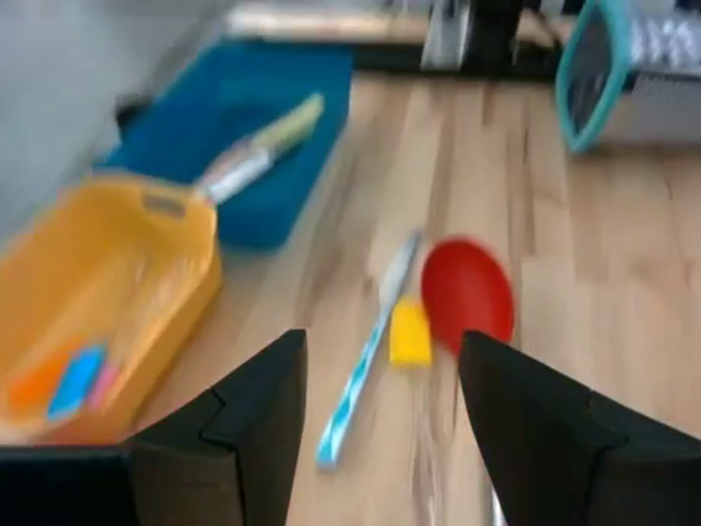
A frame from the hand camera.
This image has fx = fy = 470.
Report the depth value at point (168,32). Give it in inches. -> roughly 105.0 in
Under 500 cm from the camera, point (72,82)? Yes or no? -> yes
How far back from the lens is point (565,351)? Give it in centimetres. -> roughly 35.6 cm
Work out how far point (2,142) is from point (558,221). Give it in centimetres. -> roughly 247.1 cm
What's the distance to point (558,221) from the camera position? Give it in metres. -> roughly 0.439 m
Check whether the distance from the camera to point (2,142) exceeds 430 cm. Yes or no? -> no
